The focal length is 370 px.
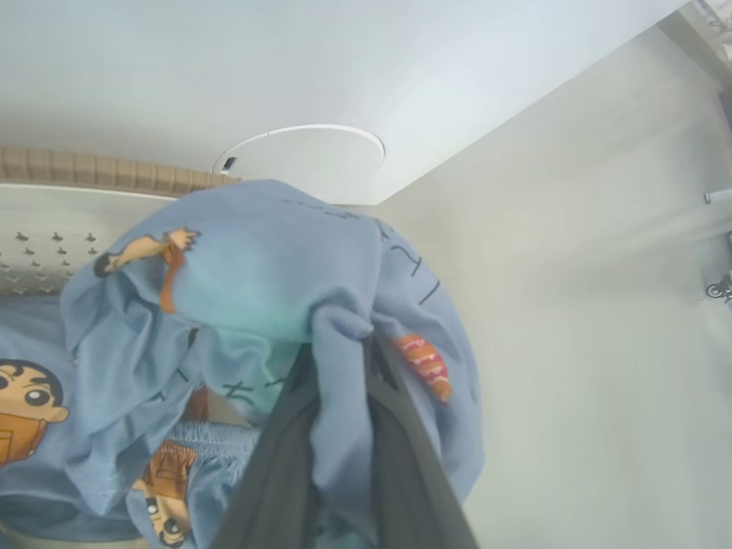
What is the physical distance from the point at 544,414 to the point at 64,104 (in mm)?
522

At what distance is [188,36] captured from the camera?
4.97 inches

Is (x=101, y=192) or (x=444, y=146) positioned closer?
(x=101, y=192)

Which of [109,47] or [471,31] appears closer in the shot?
[109,47]

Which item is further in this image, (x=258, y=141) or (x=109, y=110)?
(x=258, y=141)

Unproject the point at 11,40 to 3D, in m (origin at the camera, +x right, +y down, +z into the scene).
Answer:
(-0.108, -0.072, 0.108)

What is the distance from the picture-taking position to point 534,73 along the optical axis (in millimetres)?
197

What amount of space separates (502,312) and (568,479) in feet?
0.714

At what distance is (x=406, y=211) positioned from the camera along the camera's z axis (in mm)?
442

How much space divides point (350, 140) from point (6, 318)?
19.4 cm

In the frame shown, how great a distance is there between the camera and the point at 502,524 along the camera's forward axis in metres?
0.373

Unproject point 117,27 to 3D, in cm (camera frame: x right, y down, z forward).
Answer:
(-7.8, -7.8, 11.5)

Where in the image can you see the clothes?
(248,252)

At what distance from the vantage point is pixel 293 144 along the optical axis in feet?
0.675

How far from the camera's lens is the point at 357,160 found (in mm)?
241

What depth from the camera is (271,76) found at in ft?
0.505

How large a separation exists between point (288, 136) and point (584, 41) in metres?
0.150

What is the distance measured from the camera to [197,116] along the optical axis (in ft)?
0.538
